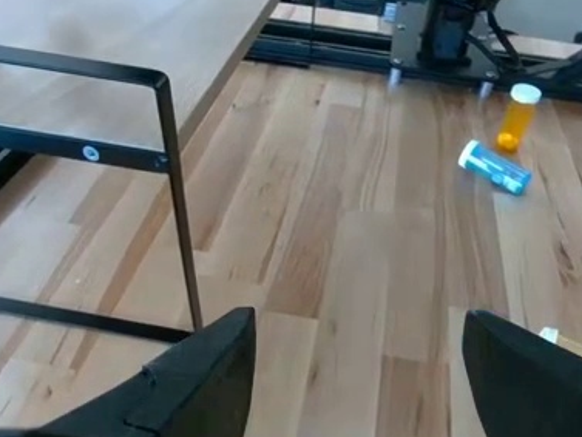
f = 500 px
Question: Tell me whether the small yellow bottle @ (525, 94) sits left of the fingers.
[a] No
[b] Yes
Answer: a

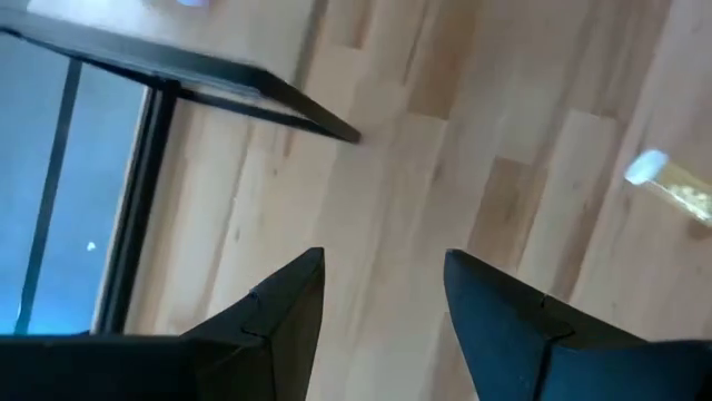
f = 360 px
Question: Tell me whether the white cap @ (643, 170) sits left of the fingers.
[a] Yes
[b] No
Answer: b

